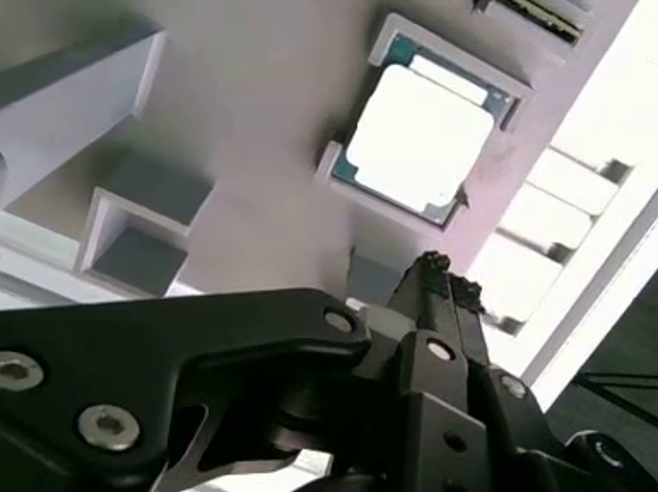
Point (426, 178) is 0.8 inches above the work surface.
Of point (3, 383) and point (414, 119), point (3, 383) is higher.
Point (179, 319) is 7.0 inches above the work surface.
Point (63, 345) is 7.5 inches above the work surface.
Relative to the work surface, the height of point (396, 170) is 0.7 inches.
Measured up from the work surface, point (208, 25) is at 0.0 inches.
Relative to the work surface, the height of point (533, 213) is 0.0 inches.
